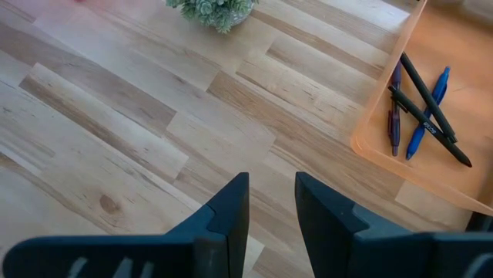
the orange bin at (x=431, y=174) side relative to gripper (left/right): right
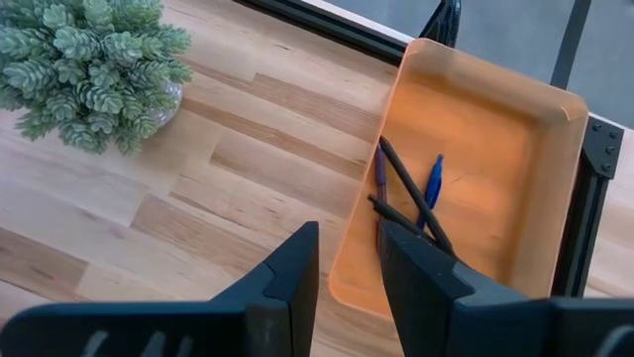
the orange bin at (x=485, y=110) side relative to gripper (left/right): right
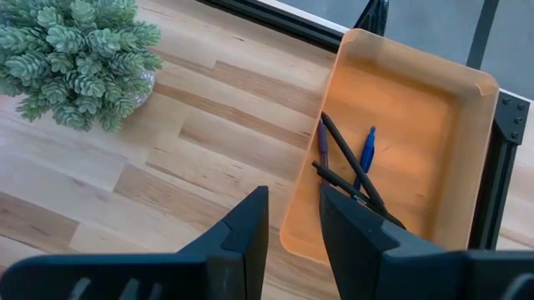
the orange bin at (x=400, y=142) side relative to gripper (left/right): right
